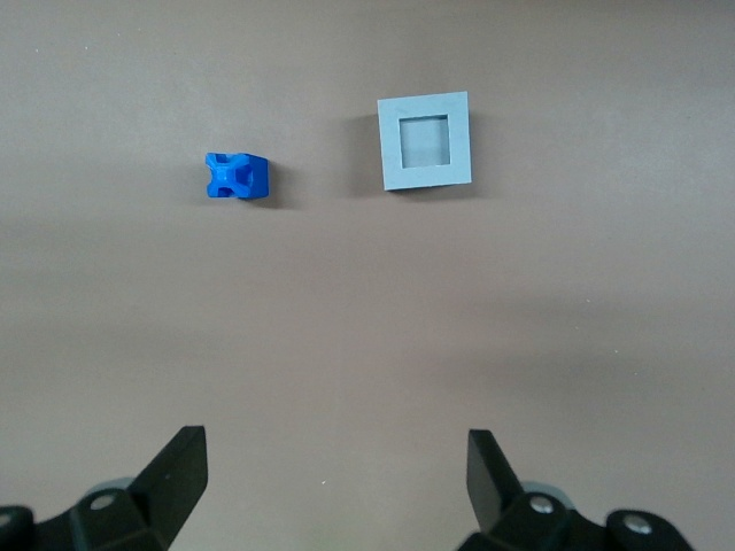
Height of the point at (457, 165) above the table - 7.7 centimetres
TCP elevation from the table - 39.8 centimetres
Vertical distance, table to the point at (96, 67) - 0.0 centimetres
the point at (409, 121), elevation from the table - 7.2 centimetres
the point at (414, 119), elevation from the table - 7.2 centimetres
